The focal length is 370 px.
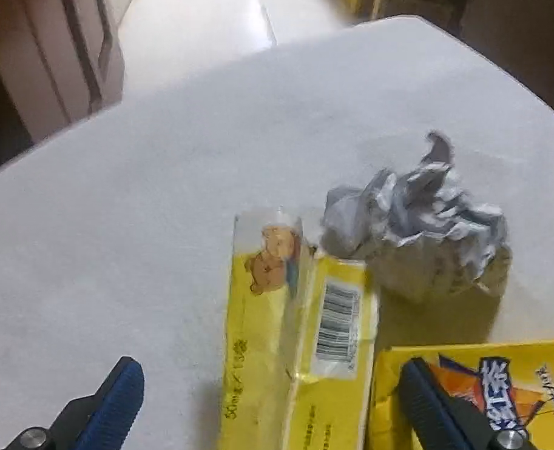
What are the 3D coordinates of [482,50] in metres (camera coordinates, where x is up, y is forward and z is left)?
(0.472, 0.796, -0.528)

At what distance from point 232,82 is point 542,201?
22.8 centimetres

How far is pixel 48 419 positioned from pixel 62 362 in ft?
0.09

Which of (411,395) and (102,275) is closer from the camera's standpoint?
(411,395)

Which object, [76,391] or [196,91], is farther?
[196,91]

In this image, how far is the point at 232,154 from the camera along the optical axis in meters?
0.21

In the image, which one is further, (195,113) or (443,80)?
(443,80)

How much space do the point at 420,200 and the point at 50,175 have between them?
198 millimetres

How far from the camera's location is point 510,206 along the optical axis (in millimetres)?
204

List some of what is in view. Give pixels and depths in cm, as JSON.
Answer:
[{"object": "white table", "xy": [88, 221], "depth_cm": 17.7}, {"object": "yellow tissue pack", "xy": [302, 403], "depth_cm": 9.7}]

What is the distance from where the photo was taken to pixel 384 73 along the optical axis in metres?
0.27

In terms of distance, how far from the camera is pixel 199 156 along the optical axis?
0.673 feet

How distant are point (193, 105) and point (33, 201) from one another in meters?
0.12

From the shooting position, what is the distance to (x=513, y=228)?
0.636 ft

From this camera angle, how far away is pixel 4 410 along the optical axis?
0.12 m

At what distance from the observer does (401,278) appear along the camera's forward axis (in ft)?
0.45

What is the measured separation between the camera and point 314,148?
0.21 meters

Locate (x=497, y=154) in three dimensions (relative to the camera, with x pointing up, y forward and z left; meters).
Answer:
(0.054, 0.231, -0.155)
